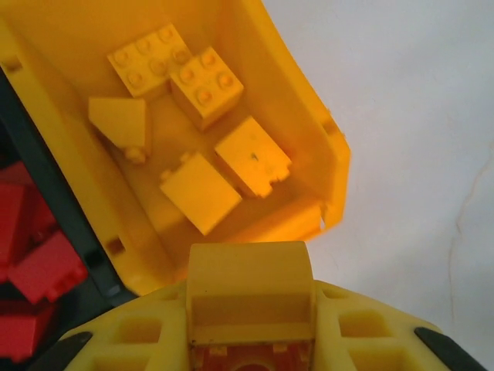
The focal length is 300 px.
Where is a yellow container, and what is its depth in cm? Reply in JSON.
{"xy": [67, 52], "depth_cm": 17.3}
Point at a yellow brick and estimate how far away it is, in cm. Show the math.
Location: (144, 63)
Opposite edges: (122, 81), (186, 45)
Apparent span = √((186 - 122)² + (81 - 45)²) = 73 px
Actual span ≈ 4.7 cm
Distance = focal length · actual span / apparent span = 300 · 4.7 / 73 = 19.3 cm
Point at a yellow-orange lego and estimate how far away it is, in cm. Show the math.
Location: (259, 164)
Opposite edges: (230, 133), (273, 181)
Apparent span = √((273 - 230)² + (181 - 133)²) = 64 px
Actual span ≈ 3.9 cm
Distance = focal length · actual span / apparent span = 300 · 3.9 / 64 = 18.3 cm
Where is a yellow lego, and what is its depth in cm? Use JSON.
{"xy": [206, 89], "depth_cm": 17.7}
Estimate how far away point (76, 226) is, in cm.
12.7
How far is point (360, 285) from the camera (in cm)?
22.8
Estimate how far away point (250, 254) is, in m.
0.078
